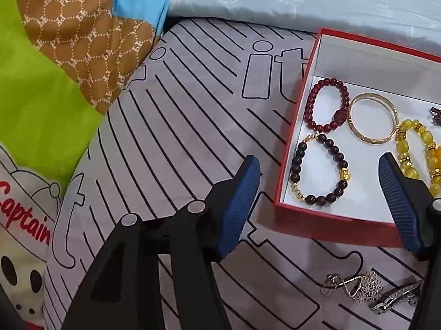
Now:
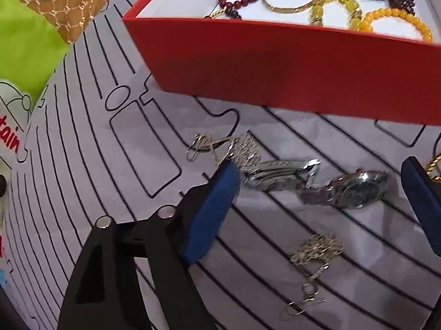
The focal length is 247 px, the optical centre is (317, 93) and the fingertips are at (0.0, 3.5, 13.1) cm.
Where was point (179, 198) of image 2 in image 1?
[324, 326]
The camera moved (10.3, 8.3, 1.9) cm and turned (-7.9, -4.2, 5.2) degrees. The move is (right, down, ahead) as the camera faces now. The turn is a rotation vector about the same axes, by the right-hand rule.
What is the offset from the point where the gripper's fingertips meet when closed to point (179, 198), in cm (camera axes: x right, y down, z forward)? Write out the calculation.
Match in image 1: (324, 326)
Lens distortion: too large to triangulate
Depth by eye ≈ 11.3 cm
Right of the camera ≈ -7.7 cm
Down from the camera ≈ 5.9 cm
From the fingertips = (right, down, depth) - fingertips = (-7.7, 5.9, 11.3) - (0.0, 3.5, 13.1) = (-7.7, 2.4, -1.8) cm
Is that point where the fingertips would close? no
